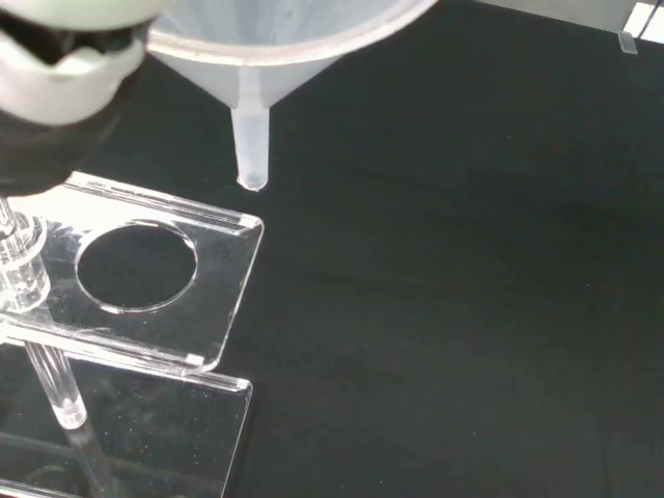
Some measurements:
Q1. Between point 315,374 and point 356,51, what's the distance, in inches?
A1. 15.3 inches.

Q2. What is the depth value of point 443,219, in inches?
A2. 21.1 inches.

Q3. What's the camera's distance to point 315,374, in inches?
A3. 16.9 inches.

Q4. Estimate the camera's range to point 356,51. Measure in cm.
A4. 67.8 centimetres.

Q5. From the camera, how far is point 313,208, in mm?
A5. 526 millimetres.

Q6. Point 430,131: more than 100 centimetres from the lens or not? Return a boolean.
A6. False

